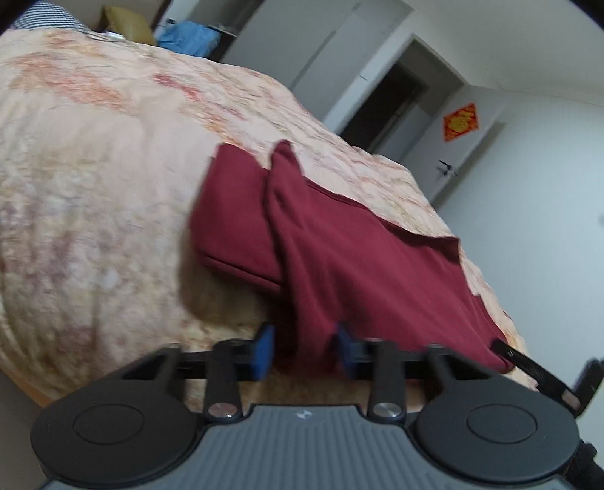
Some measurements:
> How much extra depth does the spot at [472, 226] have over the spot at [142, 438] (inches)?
83 inches
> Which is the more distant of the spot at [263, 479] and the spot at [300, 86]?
the spot at [300, 86]
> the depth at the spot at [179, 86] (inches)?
18 inches
